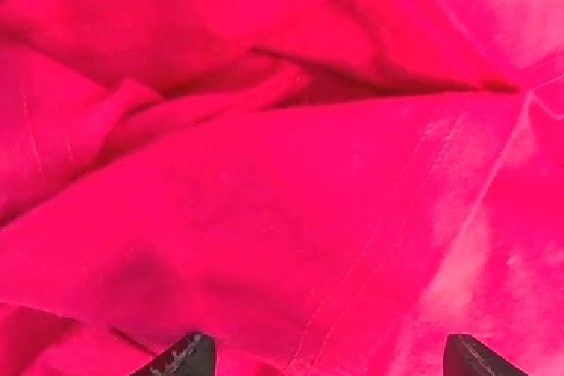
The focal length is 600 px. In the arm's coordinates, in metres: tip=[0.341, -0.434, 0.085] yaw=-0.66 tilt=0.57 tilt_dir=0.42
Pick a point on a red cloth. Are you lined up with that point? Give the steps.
Red cloth: pixel (323, 152)
Going straight down, the gripper lands at: (333, 341)
Gap right in the picture: about 0.003 m
Gap up in the picture: about 0.044 m
Picture right, in the arm's axes = (cos(yaw), sin(yaw)) = (cos(-0.66), sin(-0.66)) = (0.790, -0.613)
Picture up, in the arm's axes = (-sin(yaw), cos(yaw)) = (0.613, 0.790)
Move = gap right * picture right + gap up * picture up = 0.003 * (0.790, -0.613) + 0.044 * (0.613, 0.790) = (0.029, 0.033) m
New position = tip + move = (0.341, -0.434) + (0.029, 0.033) = (0.370, -0.401) m
Distance to move = sqrt(0.029^2 + 0.033^2) = 0.044 m
Lined up (within 0.02 m)? 0.044 >= 0.02, so no
